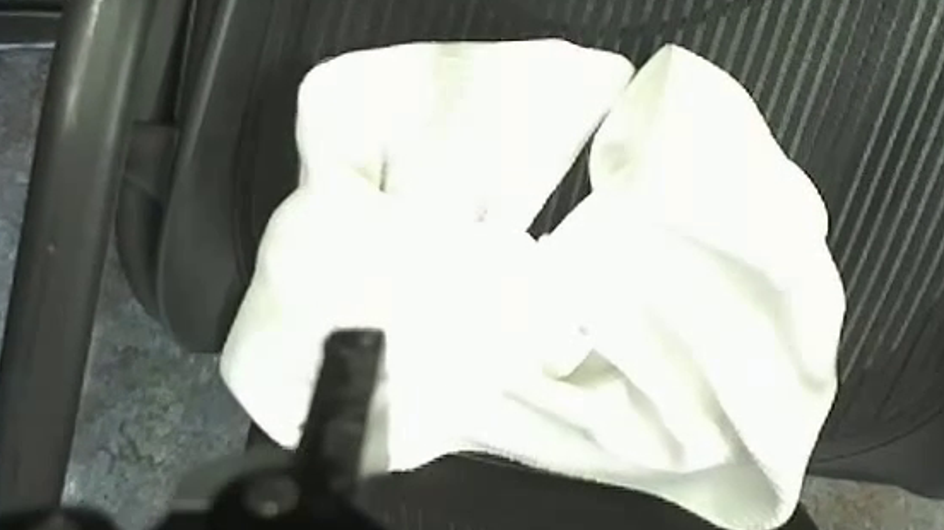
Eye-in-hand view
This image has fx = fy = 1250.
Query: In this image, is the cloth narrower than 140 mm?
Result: No
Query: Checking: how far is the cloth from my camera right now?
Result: It's about 672 mm away.
